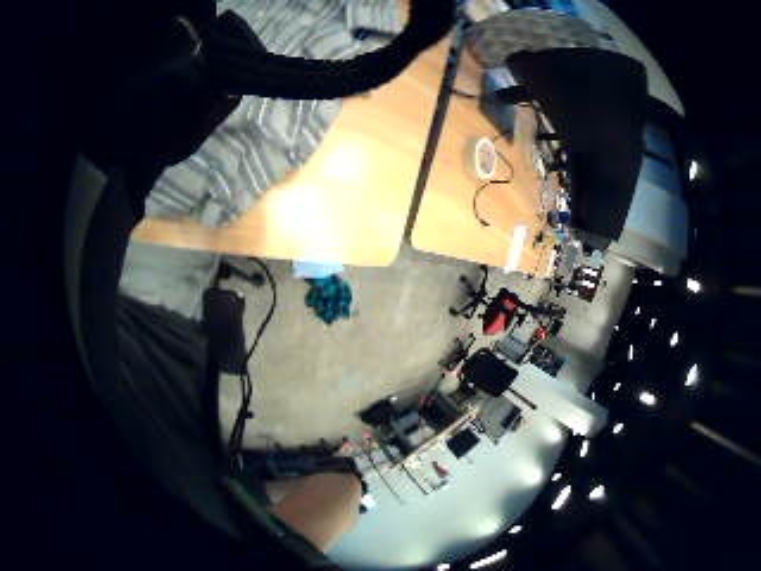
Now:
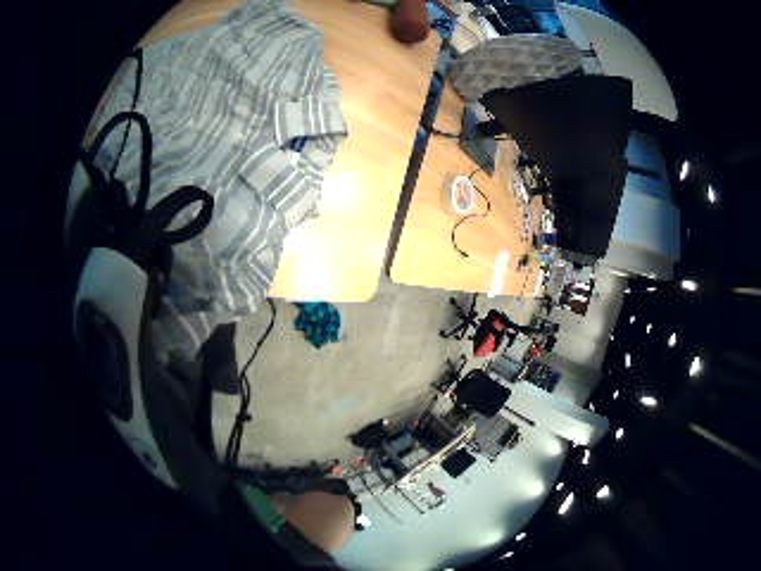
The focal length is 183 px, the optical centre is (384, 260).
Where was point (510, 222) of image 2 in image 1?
[528, 195]
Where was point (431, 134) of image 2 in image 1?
[453, 94]
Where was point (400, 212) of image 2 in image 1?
[423, 173]
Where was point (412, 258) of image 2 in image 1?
[433, 222]
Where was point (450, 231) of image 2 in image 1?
[471, 197]
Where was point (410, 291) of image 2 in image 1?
[422, 268]
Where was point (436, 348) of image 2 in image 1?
[445, 326]
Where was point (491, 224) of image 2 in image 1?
[511, 194]
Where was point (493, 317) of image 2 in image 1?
[504, 295]
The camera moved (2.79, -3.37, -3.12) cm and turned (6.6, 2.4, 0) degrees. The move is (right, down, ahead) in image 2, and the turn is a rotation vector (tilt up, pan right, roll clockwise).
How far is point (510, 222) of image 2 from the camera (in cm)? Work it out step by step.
In image 1: (528, 195)
Lens distortion: too large to triangulate
Depth by eye ≈ 74.1 cm
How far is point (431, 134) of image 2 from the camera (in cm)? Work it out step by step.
In image 1: (453, 94)
Lens distortion: too large to triangulate
Depth by eye ≈ 41.0 cm
